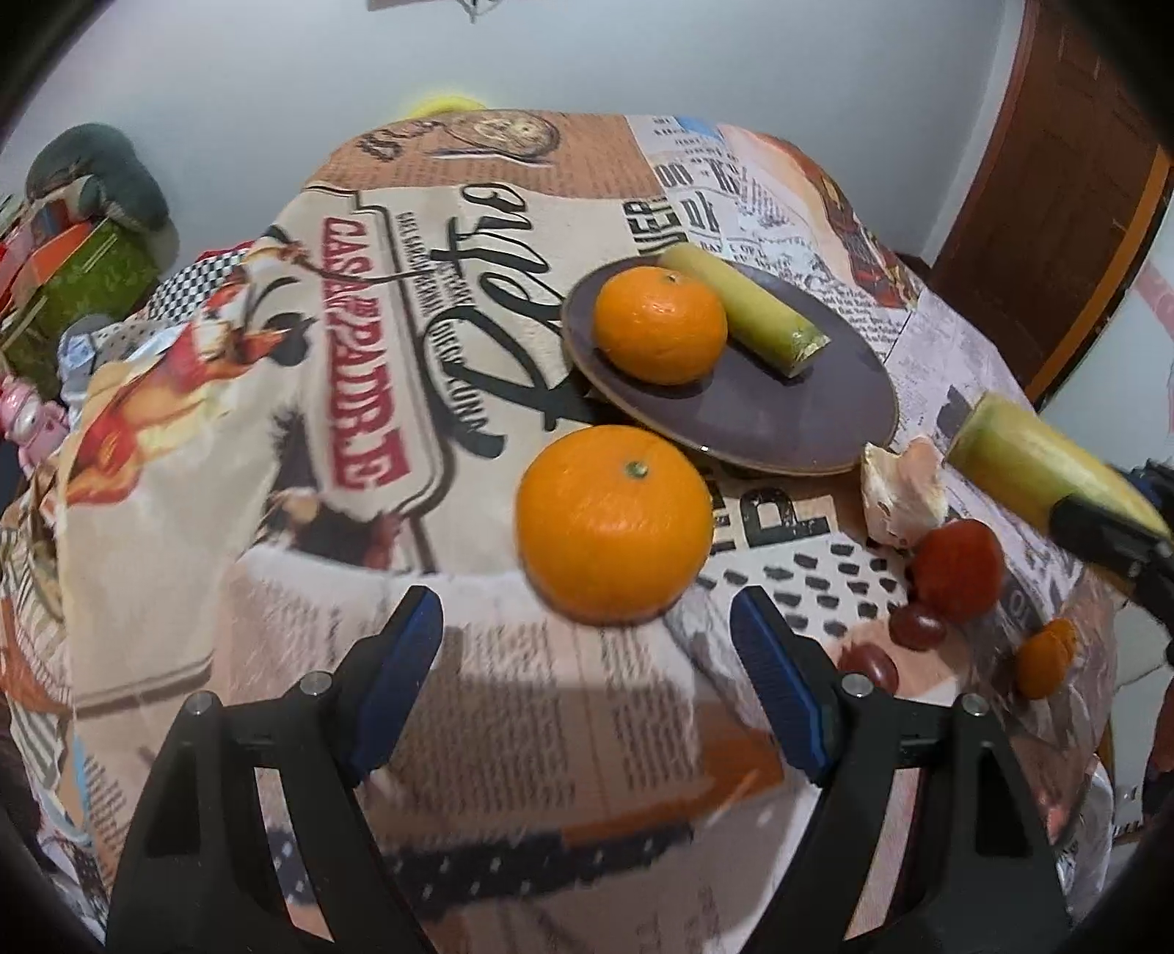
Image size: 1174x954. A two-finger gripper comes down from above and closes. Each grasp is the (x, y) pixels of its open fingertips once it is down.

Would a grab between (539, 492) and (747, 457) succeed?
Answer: No

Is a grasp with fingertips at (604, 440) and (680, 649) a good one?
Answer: Yes

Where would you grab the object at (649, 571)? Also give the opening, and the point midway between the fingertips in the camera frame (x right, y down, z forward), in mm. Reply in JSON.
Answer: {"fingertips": [[489, 511], [733, 564]], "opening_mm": 89, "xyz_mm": [8, 23, 155]}

